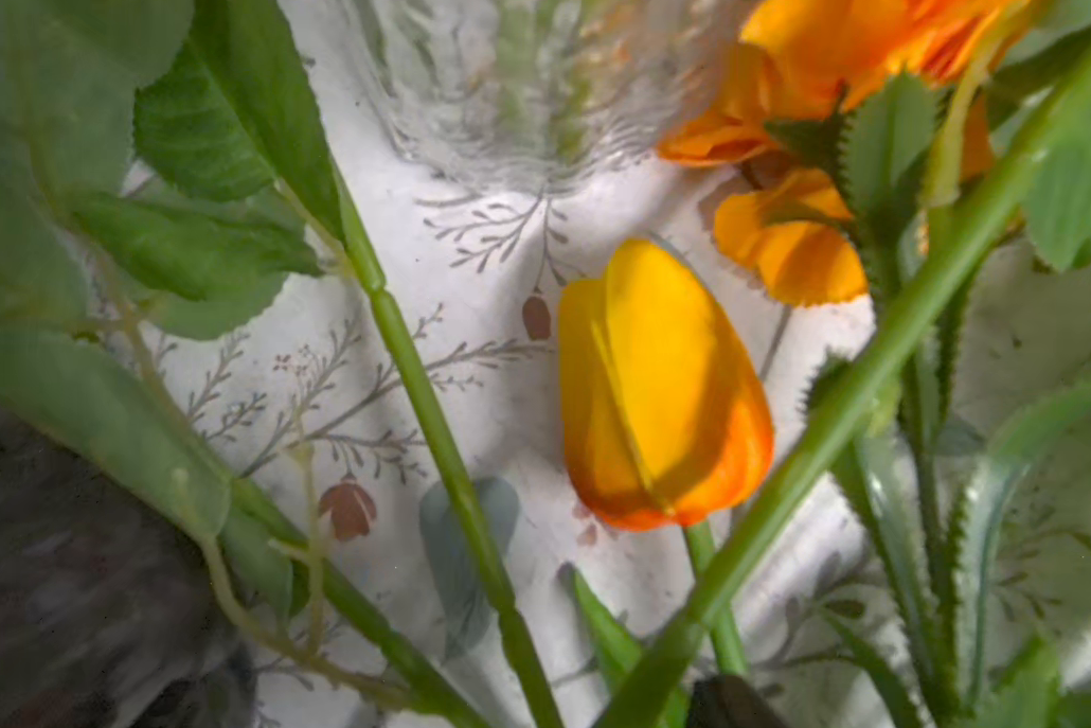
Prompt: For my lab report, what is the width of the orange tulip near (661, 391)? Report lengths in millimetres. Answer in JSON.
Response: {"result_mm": 32}

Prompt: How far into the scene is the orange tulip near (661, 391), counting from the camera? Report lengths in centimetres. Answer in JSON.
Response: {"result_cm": 11.2}

